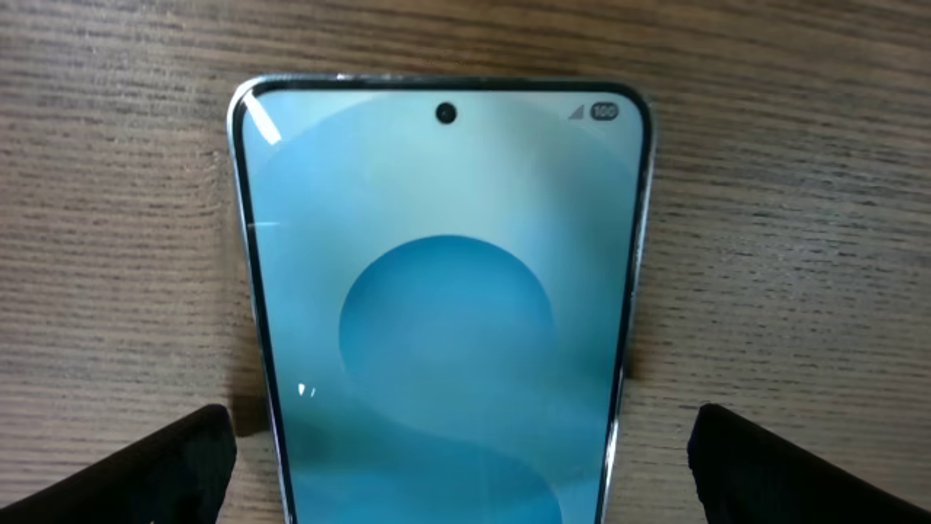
How far off is the phone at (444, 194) from whoever took this picture (m)? Just the number.

0.084

Sideways adjustment for the phone (m)? Just the number. Positive means right.

-0.003

Which way in the onboard image, up or down, gets the tool pointing at the phone?

up

